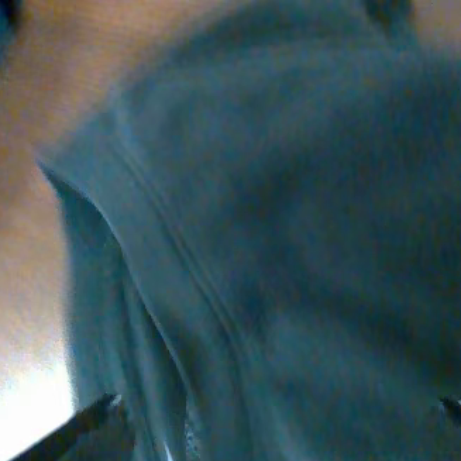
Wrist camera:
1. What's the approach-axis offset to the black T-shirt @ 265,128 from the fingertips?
6.8 centimeters
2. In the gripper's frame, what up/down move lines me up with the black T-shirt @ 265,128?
Up by 4.8 centimeters
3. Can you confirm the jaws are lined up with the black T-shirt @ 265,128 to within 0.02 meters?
No
